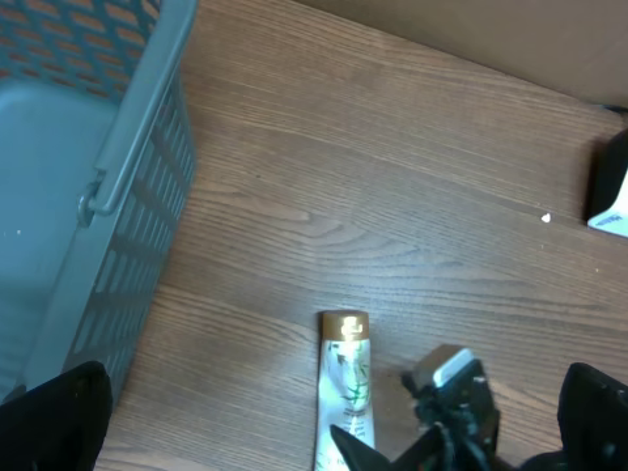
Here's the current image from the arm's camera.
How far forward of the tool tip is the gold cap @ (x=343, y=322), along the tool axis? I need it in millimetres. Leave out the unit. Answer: 275
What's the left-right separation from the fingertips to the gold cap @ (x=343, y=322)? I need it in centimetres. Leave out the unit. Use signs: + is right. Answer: 1.4
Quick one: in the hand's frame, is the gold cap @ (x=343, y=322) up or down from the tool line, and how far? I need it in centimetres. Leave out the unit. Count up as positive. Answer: -19.3
